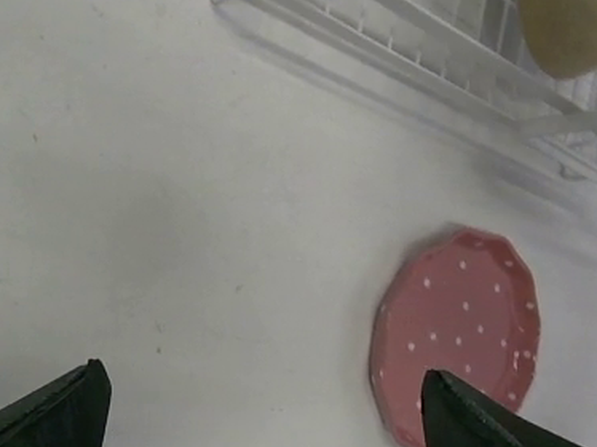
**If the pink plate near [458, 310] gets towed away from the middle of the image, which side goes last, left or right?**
left

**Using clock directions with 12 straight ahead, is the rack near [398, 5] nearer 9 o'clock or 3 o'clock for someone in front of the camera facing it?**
9 o'clock

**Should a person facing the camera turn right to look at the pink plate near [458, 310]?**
no

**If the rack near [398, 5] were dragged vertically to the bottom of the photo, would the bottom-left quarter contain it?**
no

